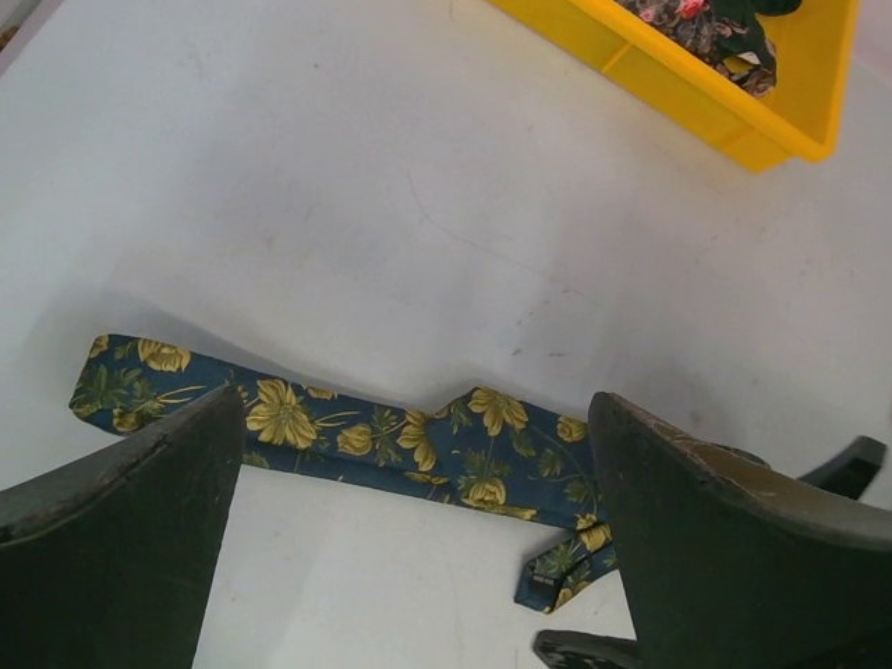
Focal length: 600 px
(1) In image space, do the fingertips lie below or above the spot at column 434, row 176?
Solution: below
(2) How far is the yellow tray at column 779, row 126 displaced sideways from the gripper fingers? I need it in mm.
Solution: right 277 millimeters
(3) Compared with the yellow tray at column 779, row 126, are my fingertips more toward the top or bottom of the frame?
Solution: bottom
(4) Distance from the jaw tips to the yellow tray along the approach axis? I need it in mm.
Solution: 328 millimeters
